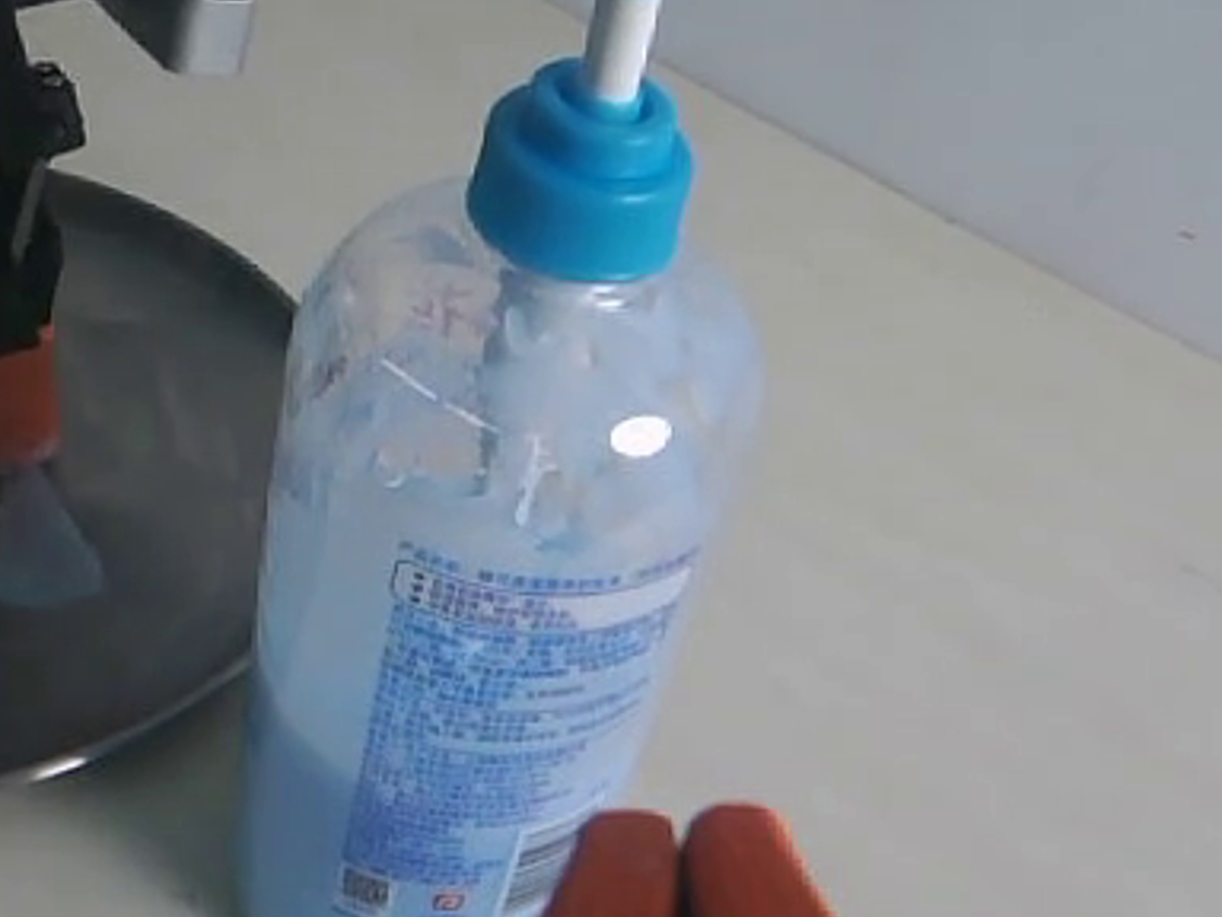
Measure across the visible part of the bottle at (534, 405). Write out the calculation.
Actual size: about 8.0 cm
Edge pixels: (298, 322), (733, 476)
Size in the image = sqrt((733 - 298)^2 + (476 - 322)^2) = 461 px
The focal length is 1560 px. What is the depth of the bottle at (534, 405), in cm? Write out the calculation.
Depth = focal length * actual size / size in the image = 1560 * 8.0 / 461 = 27.1 cm
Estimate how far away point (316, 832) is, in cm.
32.2
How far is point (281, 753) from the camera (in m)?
0.317
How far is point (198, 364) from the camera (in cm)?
50.0
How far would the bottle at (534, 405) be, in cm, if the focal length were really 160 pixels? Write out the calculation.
Depth = focal length * actual size / size in the image = 160 * 8.0 / 461 = 2.8 cm
